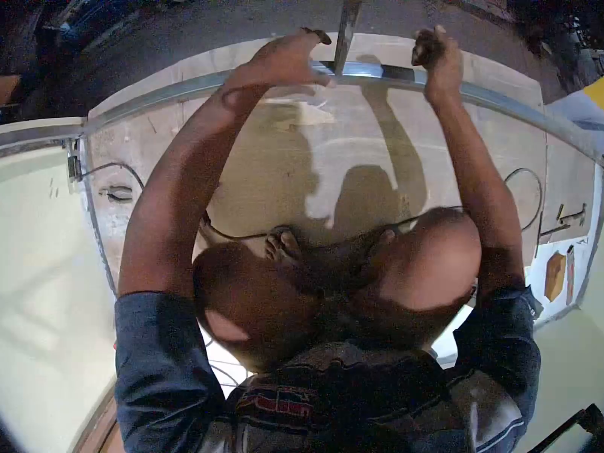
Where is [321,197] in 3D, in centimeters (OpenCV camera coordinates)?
(4.9, -7.5, 58.9)

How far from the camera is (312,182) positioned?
1.902 ft

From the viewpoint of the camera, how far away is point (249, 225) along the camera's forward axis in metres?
0.601

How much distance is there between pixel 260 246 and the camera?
612 mm

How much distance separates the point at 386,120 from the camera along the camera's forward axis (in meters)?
0.517

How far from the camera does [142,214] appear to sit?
0.591 feet

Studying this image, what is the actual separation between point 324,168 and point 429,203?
0.307m

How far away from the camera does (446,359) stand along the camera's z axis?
0.735 feet

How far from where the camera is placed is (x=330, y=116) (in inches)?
20.70

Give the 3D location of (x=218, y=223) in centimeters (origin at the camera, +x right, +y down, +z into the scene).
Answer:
(-22.7, -0.7, 60.6)

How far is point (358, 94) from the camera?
0.499 meters

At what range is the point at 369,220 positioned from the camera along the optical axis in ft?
1.963

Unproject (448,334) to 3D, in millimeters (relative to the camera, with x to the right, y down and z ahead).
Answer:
(226, 167, 278)
